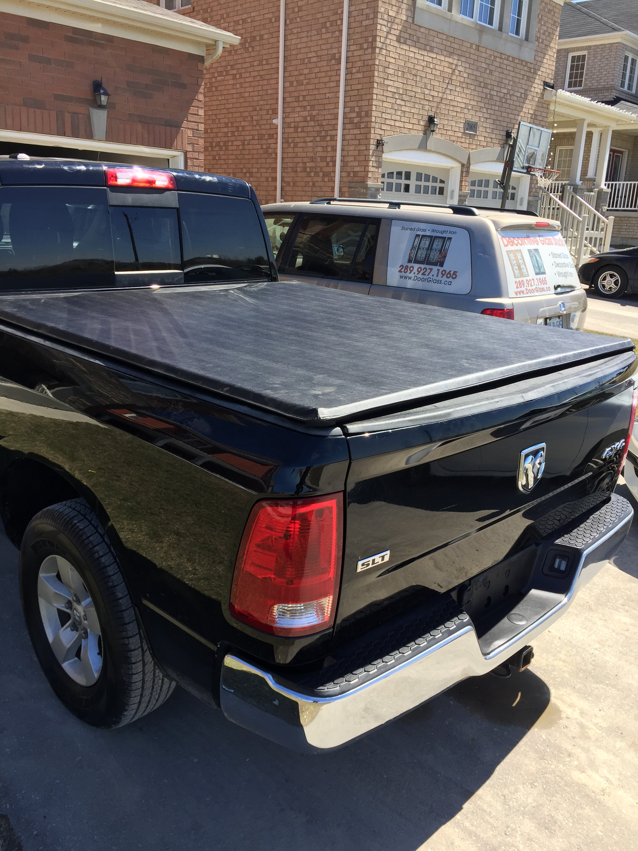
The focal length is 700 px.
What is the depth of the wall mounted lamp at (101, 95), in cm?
894.5
